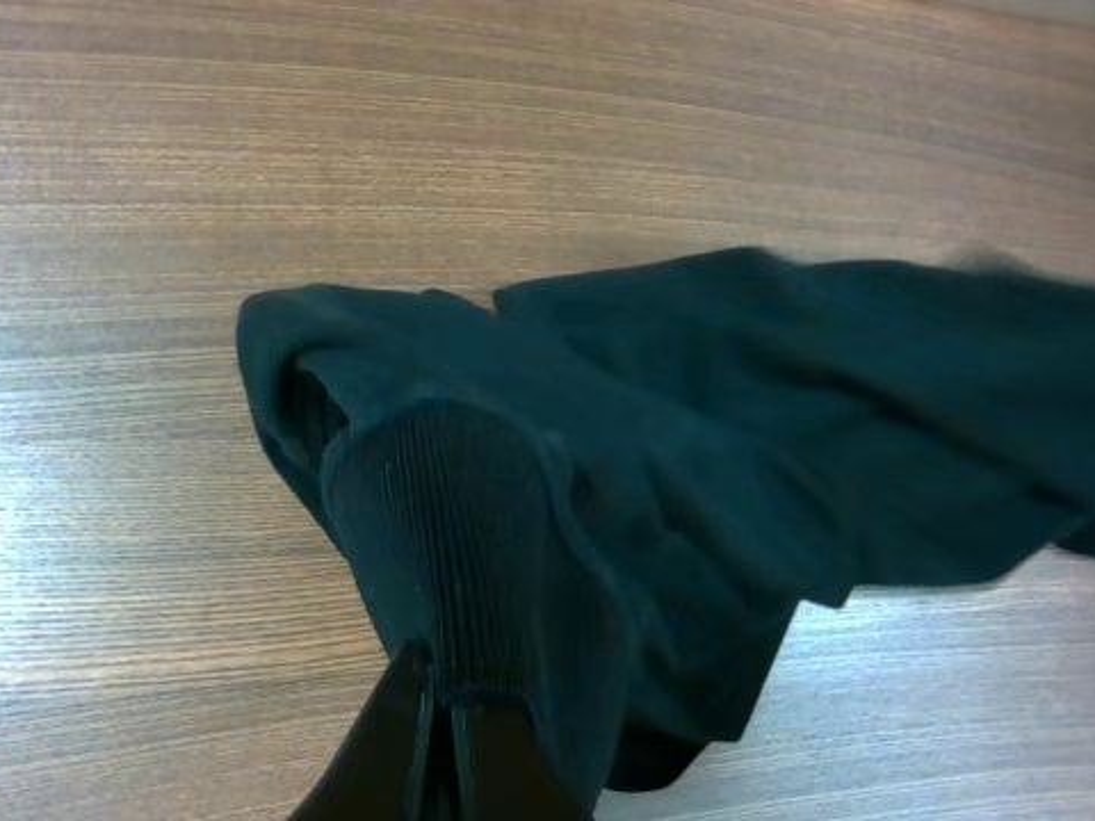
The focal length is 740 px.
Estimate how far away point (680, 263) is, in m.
0.393
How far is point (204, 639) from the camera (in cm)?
30.4
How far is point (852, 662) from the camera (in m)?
0.380
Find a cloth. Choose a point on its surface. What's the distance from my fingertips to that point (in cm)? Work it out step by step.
Where the fingertips would meet: at (443, 673), depth: about 9.5 cm
Cloth: at (785, 432), depth: about 37.4 cm
Forward = object depth - fingertip depth = 37.4 - 9.5 = 27.9 cm
Right of the fingertips: about 17.1 cm
Down from the fingertips: about -2.3 cm
Total distance = sqrt(forward^2 + right^2 + down^2) = sqrt(27.9^2 + 17.1^2 + (-2.3)^2) = 32.8 cm
